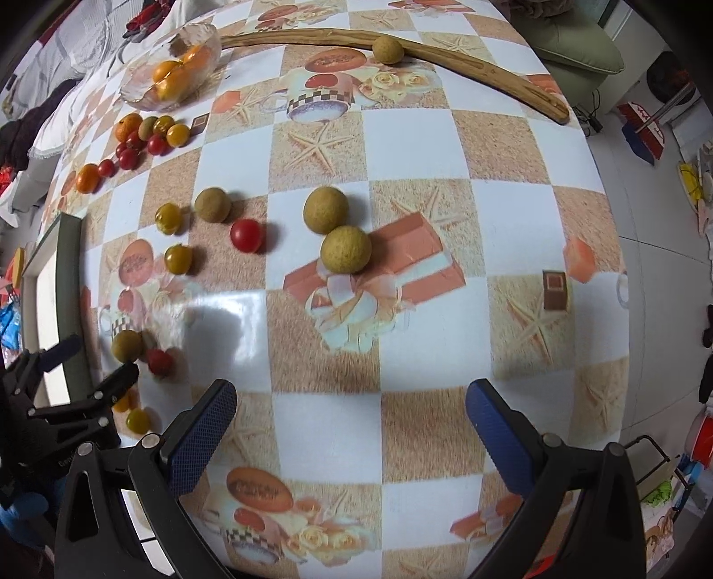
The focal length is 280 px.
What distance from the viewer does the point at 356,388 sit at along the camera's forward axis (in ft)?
0.496

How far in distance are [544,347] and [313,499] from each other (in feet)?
0.587

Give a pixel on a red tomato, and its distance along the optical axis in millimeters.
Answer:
(246, 235), 147 millimeters

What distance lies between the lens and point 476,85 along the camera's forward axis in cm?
15.1

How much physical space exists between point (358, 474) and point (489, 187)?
199 millimetres

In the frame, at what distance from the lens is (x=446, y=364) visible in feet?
0.478

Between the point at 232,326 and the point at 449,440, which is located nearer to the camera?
the point at 449,440

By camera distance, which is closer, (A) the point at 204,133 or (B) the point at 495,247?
(B) the point at 495,247

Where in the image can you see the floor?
(645,267)

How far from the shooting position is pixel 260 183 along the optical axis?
16.6cm

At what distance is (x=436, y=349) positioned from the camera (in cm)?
14.7

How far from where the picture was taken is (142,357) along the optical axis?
17.2 cm

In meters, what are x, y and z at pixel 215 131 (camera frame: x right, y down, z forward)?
(-0.112, -0.144, 0.175)

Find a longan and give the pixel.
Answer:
(387, 48)

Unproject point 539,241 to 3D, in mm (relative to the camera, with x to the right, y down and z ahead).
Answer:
(120, -40, 141)

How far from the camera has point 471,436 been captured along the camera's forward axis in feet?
0.459

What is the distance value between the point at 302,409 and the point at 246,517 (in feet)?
0.371

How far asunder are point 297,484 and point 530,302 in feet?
0.617

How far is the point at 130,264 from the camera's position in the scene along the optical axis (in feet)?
0.584

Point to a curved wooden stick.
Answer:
(490,71)
